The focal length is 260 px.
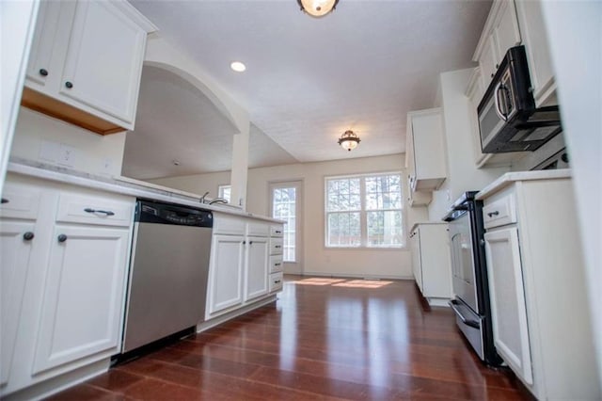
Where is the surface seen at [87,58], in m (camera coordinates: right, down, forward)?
(-1.32, -0.87, 1.63)

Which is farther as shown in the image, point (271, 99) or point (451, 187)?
point (271, 99)

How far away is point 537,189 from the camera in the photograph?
3.59ft

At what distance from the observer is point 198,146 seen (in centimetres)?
535

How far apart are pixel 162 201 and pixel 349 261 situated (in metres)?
4.41

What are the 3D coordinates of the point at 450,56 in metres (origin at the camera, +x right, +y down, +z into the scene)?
(1.45, -1.39, 2.56)

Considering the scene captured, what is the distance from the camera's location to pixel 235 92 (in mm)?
3227

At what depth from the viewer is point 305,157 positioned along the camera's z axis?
18.7 ft

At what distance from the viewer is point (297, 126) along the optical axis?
4184 mm

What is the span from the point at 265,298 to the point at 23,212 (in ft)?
7.32

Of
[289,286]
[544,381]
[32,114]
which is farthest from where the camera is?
[289,286]

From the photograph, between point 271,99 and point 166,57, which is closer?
point 166,57

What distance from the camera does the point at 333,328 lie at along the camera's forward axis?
2037mm

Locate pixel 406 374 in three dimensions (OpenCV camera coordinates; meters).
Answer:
(0.53, 0.87, 1.32)

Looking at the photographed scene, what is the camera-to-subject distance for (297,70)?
279 centimetres

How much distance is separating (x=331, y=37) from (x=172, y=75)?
162 centimetres

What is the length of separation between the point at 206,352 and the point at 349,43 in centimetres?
268

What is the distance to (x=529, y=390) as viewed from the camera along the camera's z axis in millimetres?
1129

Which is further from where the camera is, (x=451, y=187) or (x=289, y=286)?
(x=289, y=286)

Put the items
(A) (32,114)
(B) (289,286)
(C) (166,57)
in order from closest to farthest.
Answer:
(A) (32,114), (C) (166,57), (B) (289,286)

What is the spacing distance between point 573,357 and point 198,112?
444 cm

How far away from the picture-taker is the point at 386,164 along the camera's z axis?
543 cm

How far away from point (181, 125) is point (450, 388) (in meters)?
4.80
